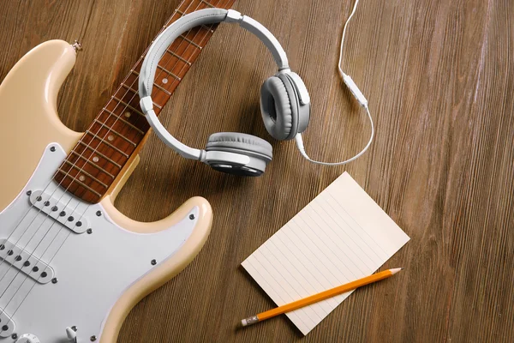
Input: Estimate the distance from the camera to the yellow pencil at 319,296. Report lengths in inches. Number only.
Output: 33
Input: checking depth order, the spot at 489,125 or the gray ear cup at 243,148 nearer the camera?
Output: gray ear cup at 243,148
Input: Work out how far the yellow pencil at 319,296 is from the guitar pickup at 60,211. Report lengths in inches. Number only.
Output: 12
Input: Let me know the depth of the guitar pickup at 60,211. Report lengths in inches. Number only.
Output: 31
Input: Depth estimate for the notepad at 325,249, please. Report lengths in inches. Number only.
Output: 34
